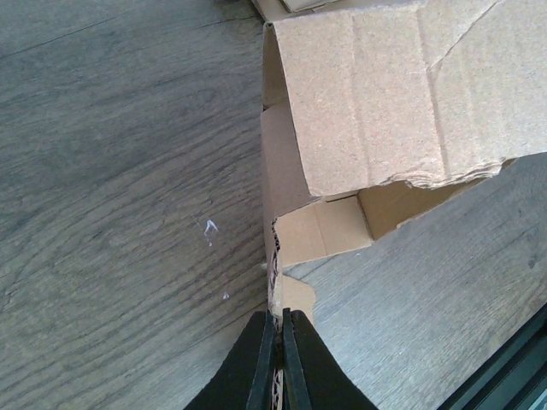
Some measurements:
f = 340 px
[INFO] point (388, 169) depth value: 9.2 centimetres
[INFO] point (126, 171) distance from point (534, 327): 45.4 centimetres
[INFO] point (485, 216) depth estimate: 37.9 centimetres
